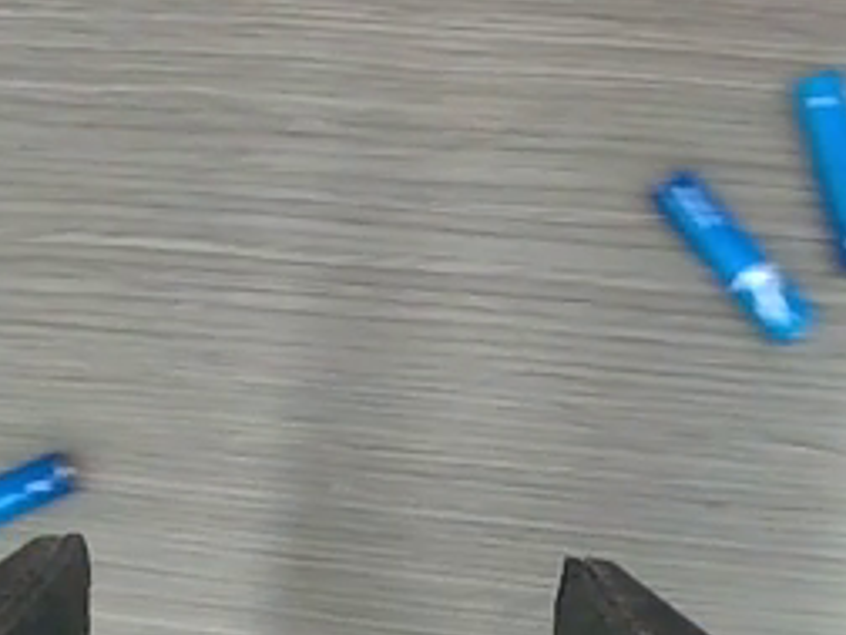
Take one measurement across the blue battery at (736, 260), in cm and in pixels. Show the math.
Physical size ≈ 4.2 cm
Edge pixels: (666, 179), (800, 334)
Size in the image = sqrt((800 - 666)^2 + (334 - 179)^2) = 205 px
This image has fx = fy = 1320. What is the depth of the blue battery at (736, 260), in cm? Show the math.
Depth = focal length * physical size / size in the image = 1320 * 4.2 / 205 = 27.0 cm
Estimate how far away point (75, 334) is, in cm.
29.2
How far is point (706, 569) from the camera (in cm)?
27.0
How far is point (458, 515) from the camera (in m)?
0.28
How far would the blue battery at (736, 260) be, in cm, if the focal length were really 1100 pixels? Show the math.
Depth = focal length * physical size / size in the image = 1100 * 4.2 / 205 = 22.5 cm
